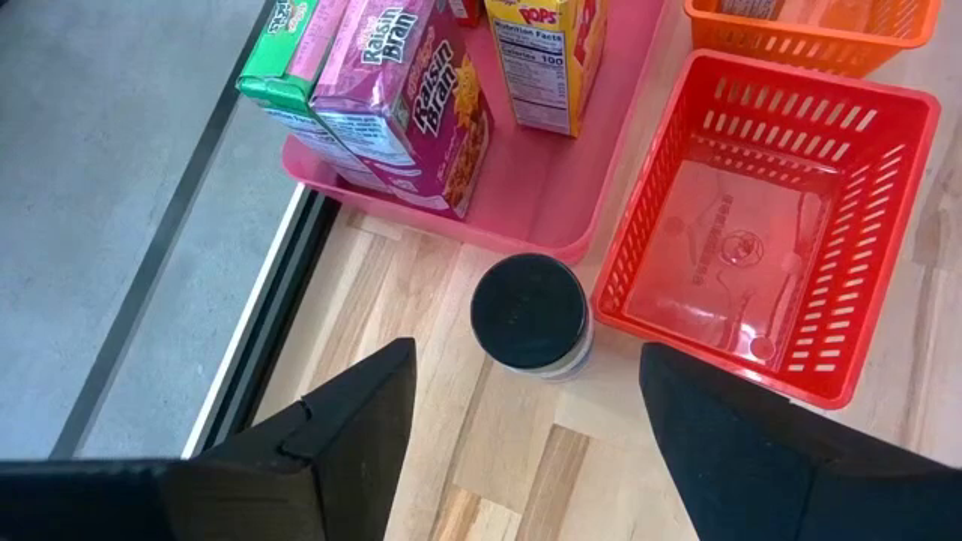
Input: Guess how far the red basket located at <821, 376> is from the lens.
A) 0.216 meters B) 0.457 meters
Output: A)
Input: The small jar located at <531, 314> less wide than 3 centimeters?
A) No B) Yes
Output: A)
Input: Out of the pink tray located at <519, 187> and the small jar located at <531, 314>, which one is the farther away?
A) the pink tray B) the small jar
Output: A)
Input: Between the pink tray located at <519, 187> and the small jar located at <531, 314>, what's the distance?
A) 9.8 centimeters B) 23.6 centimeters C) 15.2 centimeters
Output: C)
